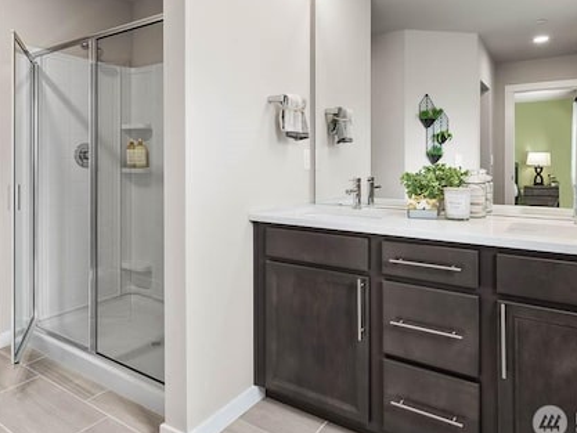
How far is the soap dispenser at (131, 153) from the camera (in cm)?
259.6
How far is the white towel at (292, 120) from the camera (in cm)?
230.7
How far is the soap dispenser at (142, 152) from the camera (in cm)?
255.1
